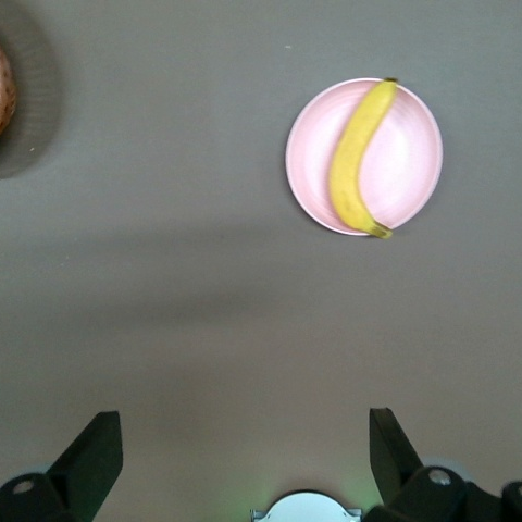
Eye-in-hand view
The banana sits 16.4 inches from the gripper's fingertips.
